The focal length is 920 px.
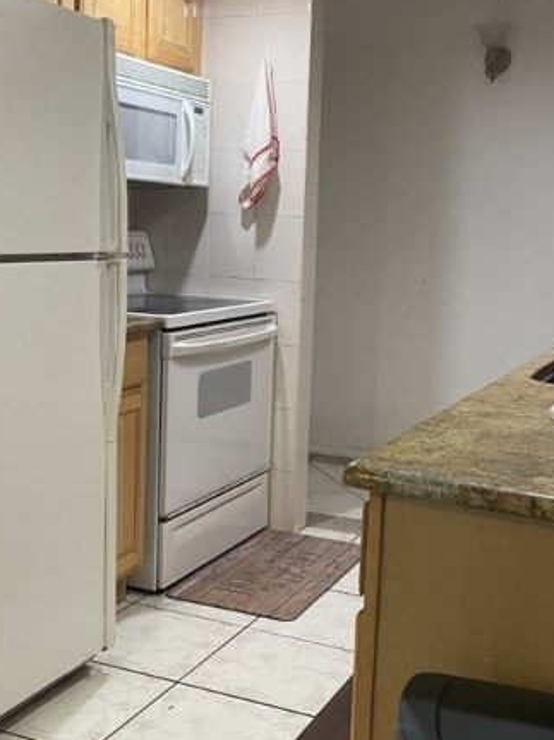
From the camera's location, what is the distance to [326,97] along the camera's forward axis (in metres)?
4.58

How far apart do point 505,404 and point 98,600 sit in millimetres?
1337

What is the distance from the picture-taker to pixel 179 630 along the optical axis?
294 cm

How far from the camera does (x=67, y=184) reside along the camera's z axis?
2274 mm

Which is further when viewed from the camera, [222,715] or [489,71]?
[489,71]

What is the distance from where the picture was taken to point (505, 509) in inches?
48.2

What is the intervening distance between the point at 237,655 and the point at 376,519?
1.59 metres

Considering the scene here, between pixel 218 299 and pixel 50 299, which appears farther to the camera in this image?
pixel 218 299

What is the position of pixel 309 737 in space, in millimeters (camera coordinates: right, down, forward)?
(83, 911, 2340)

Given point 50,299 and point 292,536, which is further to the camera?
point 292,536

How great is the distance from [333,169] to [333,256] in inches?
17.5

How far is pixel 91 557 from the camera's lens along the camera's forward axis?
252cm

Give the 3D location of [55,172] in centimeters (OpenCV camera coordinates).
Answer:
(-54, -48, 223)

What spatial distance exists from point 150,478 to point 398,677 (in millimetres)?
1845

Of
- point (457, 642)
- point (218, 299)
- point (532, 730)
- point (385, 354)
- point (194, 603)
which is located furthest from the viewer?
point (385, 354)

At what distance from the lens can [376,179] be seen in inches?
178

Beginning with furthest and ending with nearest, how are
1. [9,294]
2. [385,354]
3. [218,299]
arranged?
[385,354] → [218,299] → [9,294]

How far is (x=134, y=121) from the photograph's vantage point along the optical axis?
3167 millimetres

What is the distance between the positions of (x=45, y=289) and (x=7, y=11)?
0.64 m

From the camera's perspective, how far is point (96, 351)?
2.44 m

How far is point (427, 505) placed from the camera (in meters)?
1.31

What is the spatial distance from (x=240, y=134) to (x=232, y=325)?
2.71 ft

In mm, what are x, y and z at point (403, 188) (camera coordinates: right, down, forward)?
(628, -899, 4475)
